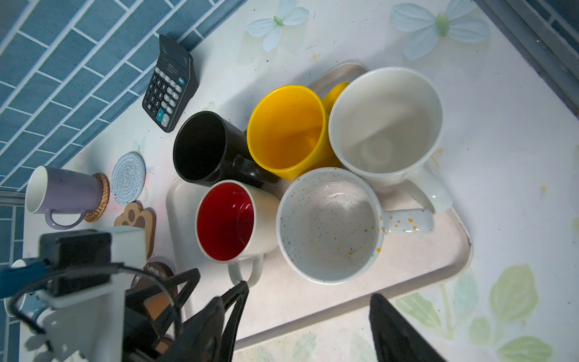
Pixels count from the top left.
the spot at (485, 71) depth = 23cm
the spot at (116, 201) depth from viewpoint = 45cm
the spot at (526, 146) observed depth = 20cm
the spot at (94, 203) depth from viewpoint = 45cm
